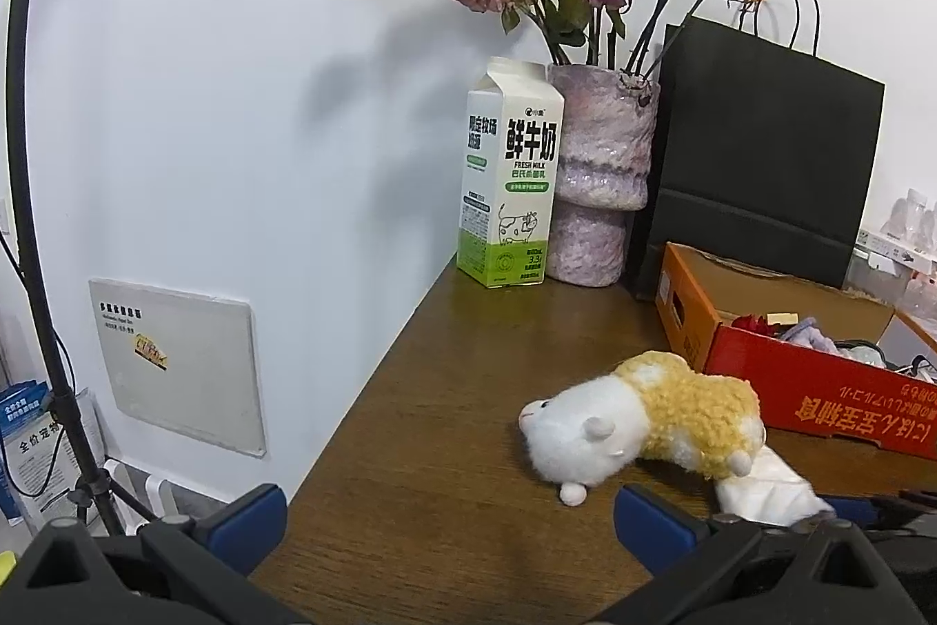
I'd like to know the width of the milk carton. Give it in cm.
9.6
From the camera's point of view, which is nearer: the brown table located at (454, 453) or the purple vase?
brown table
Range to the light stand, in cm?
39.1
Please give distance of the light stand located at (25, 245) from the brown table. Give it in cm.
48.9
